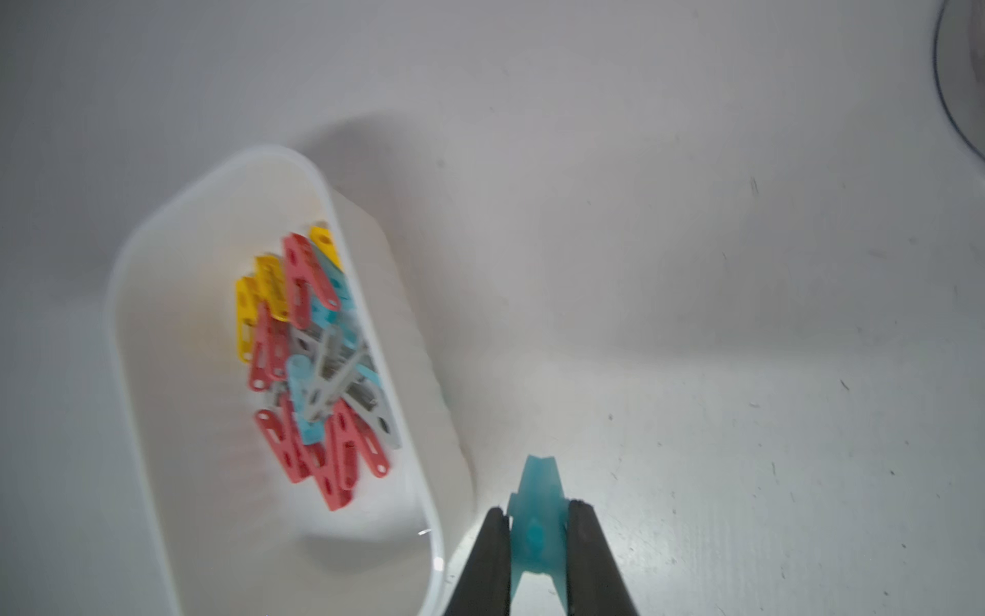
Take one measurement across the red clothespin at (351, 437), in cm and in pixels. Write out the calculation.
Real size ≈ 4.7 cm
Endpoints: (331, 416), (387, 473)
Size in the image = √((387 − 331)² + (473 − 416)²) = 80 px
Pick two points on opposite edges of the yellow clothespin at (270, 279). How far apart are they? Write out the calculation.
Real size ≈ 4.5 cm
Endpoints: (266, 254), (277, 319)
Size in the image = √((277 − 266)² + (319 − 254)²) = 66 px
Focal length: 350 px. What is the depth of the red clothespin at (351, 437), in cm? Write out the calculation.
Distance from the camera = focal length × real size / size in the image = 350 × 4.7 / 80 = 20.6 cm
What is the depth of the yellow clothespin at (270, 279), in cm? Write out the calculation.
Distance from the camera = focal length × real size / size in the image = 350 × 4.5 / 66 = 23.9 cm
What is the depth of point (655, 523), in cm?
18.2
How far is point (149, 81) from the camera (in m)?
0.271
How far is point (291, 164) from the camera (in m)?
0.178
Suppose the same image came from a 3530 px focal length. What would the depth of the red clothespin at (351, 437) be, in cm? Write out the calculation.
Distance from the camera = focal length × real size / size in the image = 3530 × 4.7 / 80 = 207.4 cm
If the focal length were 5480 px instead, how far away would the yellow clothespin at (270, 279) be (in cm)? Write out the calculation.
Distance from the camera = focal length × real size / size in the image = 5480 × 4.5 / 66 = 373.6 cm
